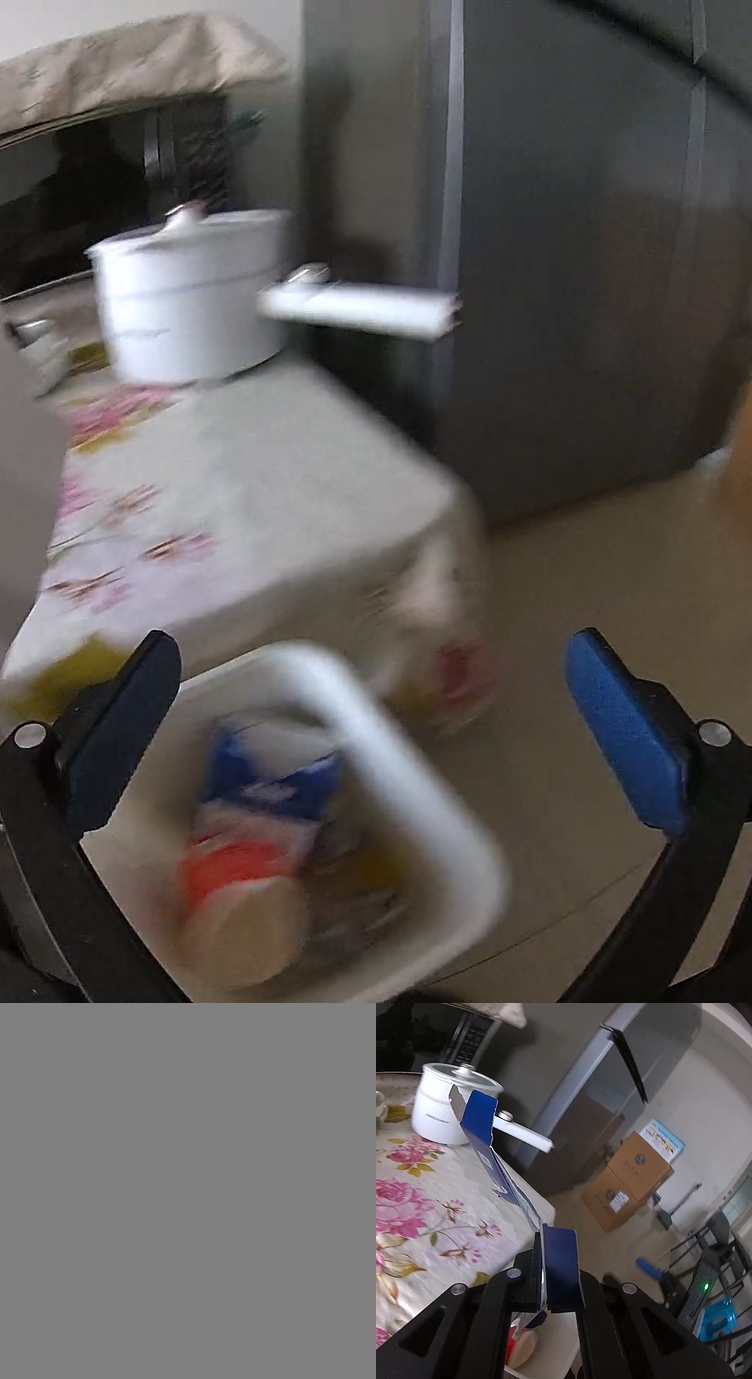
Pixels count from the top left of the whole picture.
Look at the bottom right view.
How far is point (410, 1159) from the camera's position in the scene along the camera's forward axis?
0.883ft

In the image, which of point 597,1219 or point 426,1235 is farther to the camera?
point 597,1219

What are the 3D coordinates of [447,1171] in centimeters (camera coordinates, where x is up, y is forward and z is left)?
(4.3, 32.1, 24.7)

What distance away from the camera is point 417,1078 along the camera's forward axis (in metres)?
0.335

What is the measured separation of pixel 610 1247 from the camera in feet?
3.498

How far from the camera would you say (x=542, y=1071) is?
497mm

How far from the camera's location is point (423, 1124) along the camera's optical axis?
303 millimetres

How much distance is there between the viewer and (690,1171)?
6.784 feet

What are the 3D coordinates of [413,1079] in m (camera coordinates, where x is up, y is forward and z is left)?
(0.367, 0.326, 0.465)

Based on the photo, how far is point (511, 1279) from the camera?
0.072m

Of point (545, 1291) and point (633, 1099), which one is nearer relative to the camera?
point (545, 1291)

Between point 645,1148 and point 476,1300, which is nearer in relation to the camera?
point 476,1300

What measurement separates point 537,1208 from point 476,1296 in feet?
1.150

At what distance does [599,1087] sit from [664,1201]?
2327mm

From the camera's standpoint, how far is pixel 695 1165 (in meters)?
2.014

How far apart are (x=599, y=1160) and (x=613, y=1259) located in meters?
0.662

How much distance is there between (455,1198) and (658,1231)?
217.6cm
